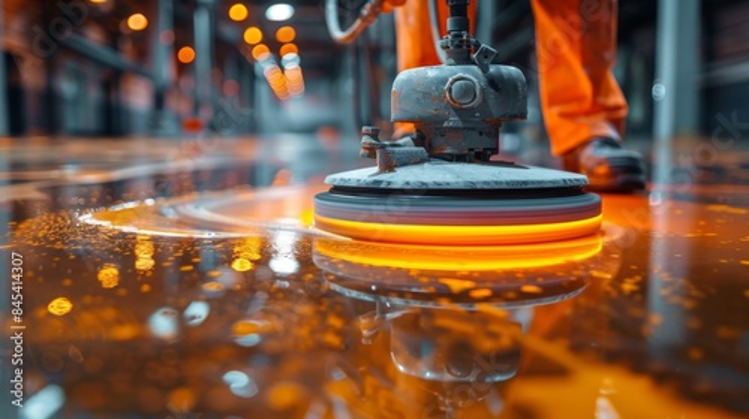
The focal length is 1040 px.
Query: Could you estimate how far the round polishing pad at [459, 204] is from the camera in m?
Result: 1.70 m or so.
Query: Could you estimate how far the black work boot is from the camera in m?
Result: 2.46 m or so.
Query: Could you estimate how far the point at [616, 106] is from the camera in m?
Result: 2.64 m or so.
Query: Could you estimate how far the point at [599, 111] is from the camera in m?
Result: 2.62 m or so.
